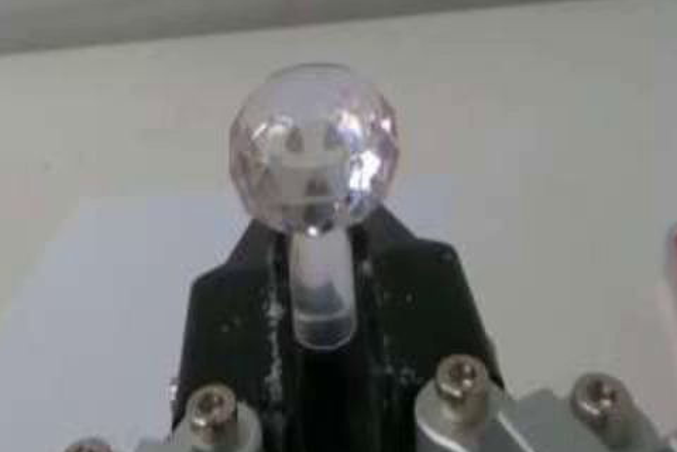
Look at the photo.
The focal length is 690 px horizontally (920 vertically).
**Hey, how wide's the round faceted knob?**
Roughly 2.7 cm

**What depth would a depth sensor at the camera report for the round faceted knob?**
Roughly 10.7 cm

